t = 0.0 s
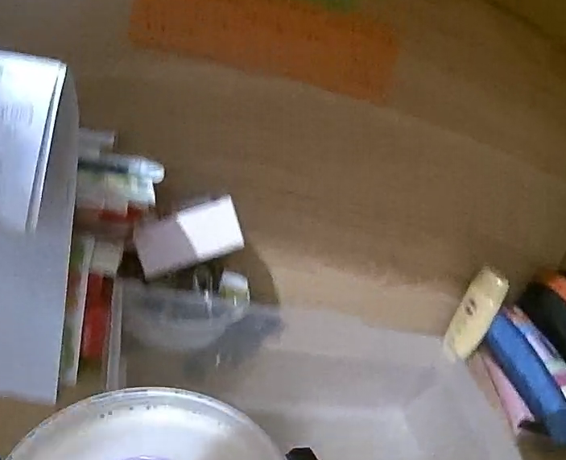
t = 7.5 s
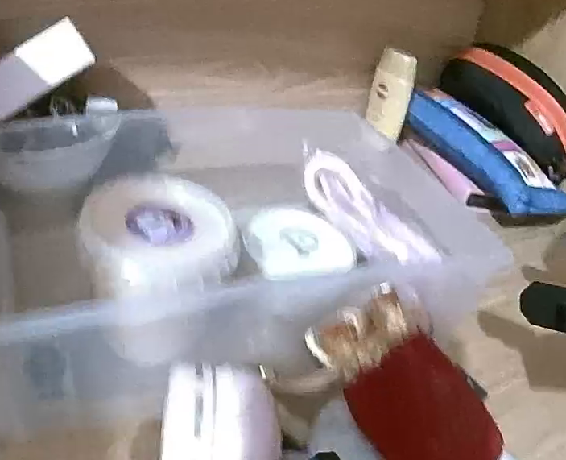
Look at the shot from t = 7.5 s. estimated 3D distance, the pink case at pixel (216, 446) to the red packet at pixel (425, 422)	8.0 centimetres
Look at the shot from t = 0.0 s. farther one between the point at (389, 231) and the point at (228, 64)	The point at (389, 231)
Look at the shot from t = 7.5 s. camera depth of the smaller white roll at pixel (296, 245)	26.8 centimetres
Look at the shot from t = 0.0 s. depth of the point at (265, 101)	37.6 centimetres
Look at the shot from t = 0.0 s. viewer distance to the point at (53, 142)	20.0 centimetres
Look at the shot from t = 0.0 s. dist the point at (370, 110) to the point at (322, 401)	23.5 centimetres
